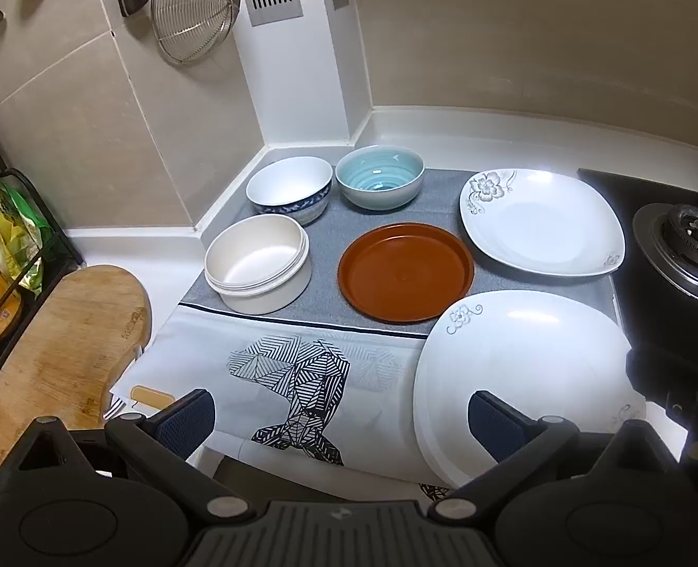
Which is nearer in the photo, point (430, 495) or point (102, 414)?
point (430, 495)

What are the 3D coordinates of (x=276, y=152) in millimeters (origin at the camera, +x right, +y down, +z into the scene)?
(-116, -211, 595)

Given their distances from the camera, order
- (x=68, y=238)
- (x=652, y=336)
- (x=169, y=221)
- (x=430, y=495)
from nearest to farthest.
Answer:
1. (x=430, y=495)
2. (x=652, y=336)
3. (x=169, y=221)
4. (x=68, y=238)

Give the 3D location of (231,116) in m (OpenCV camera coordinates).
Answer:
(-0.167, -0.238, 0.499)

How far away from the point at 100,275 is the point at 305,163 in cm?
34.6

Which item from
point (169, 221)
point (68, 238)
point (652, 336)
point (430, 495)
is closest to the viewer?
point (430, 495)

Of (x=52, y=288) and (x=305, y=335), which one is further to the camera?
(x=52, y=288)

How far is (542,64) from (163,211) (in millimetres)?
615

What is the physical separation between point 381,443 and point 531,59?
600mm

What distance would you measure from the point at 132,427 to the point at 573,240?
476 millimetres

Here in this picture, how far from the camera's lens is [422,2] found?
1.593 ft

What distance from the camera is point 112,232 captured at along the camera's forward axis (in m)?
0.500

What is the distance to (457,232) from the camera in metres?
0.459

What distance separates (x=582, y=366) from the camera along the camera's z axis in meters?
0.296

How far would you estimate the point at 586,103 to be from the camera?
521 mm

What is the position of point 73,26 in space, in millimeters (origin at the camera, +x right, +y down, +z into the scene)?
(-290, -276, 263)

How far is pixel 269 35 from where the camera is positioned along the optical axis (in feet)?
1.491

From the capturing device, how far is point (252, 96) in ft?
1.754

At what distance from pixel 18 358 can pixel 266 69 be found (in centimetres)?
55.4

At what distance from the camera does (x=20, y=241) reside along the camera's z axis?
0.435m

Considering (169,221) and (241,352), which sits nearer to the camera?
(241,352)

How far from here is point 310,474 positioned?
0.925 ft

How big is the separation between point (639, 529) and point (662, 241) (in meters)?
0.509
